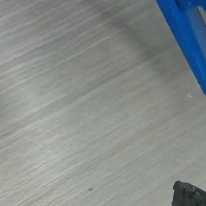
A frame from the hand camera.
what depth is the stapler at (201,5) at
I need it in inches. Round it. 8 in.
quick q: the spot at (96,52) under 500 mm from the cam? Yes.
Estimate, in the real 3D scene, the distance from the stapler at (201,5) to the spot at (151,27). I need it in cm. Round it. 11 cm.
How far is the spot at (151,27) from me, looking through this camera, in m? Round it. 0.32 m.
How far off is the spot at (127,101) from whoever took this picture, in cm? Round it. 32 cm.
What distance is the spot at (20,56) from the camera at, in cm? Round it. 27 cm.
